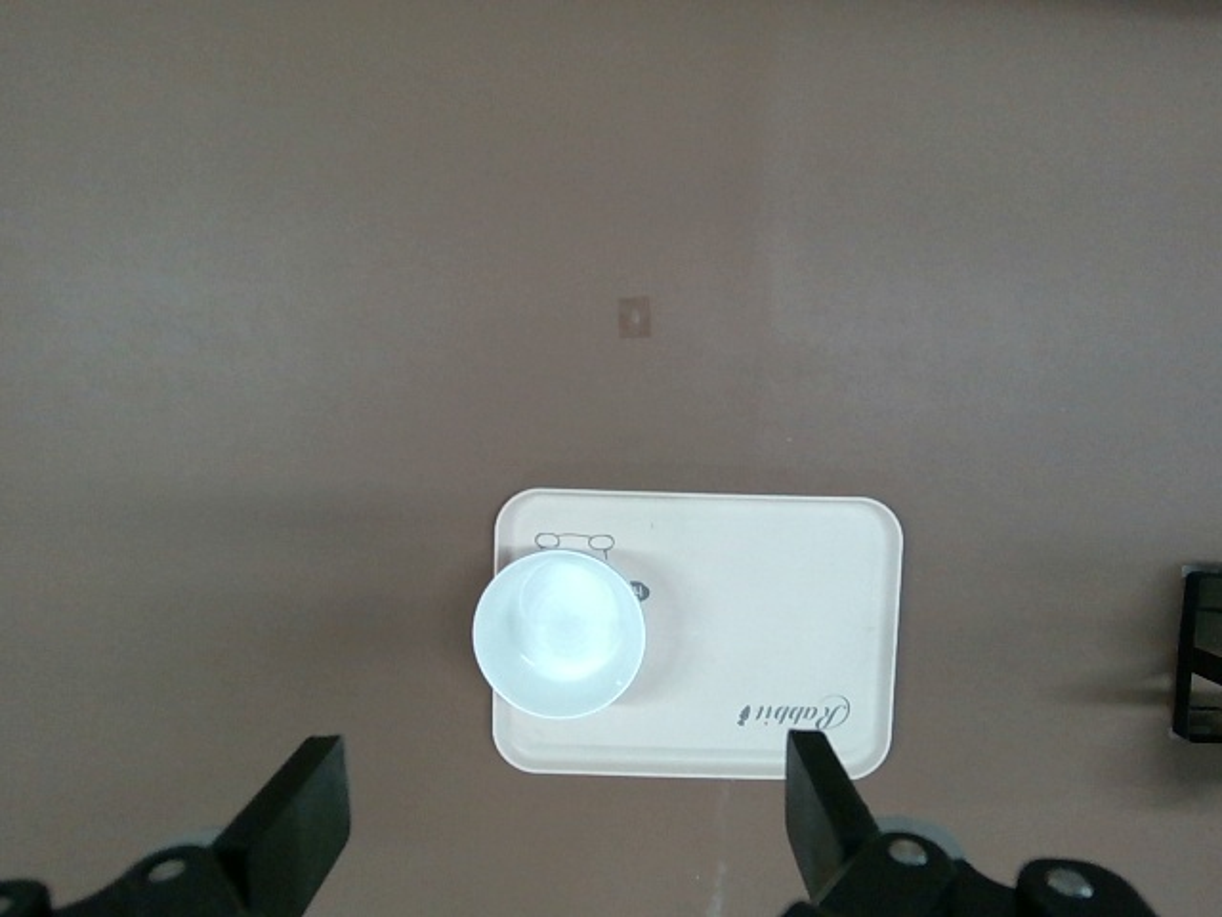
What's the minimum gripper opening that fits around the white bowl? Give it in centimetres. Format: JSON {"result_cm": 12.0}
If you measured straight from the white bowl at (x=558, y=637) to the tray at (x=802, y=595) with a ruler, what would you get? Give it in centimetres. Format: JSON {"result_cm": 18.8}
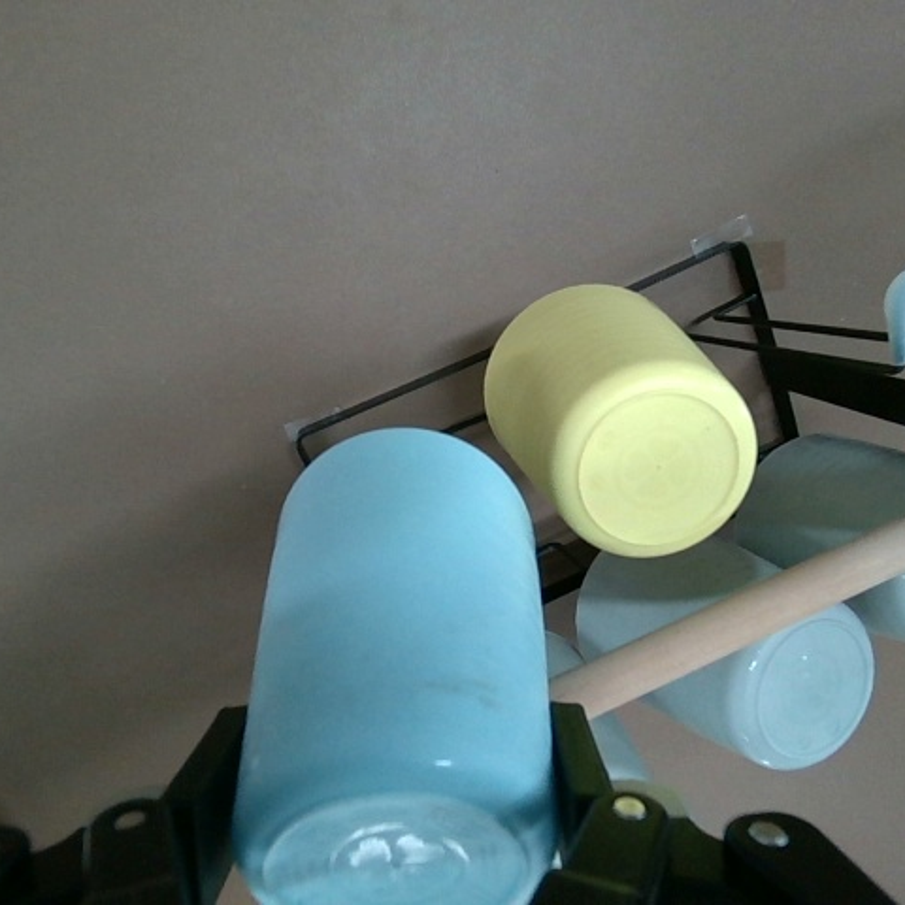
What's the minimum gripper opening that fits around the yellow cup at (x=621, y=419)? Give it in centimetres. Format: JSON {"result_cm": 5.9}
If you measured straight from the light blue cup at (x=396, y=621) to the yellow cup at (x=621, y=419) with a ruler, what would you get? Give it in centimetres. Format: JSON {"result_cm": 8.8}
